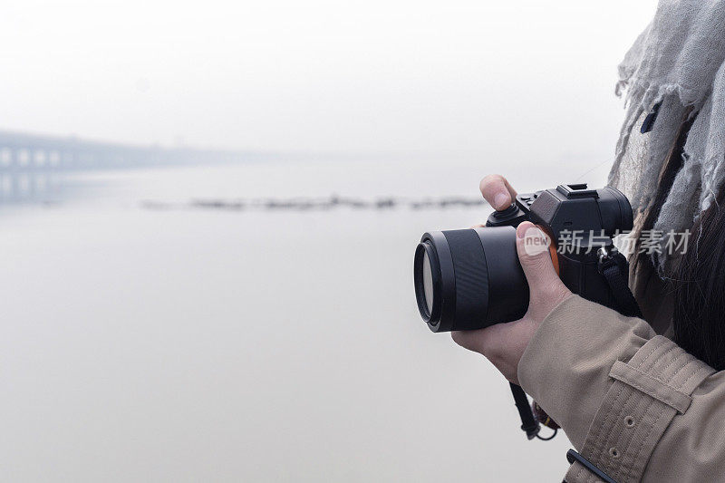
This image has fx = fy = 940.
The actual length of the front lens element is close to 4.2 centimeters.
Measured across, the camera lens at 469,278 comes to 7.4 centimeters.
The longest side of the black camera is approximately 15.6 centimeters.
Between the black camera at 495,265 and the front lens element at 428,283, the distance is 5.6 centimeters.
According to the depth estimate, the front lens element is 66.3 centimeters from the camera.
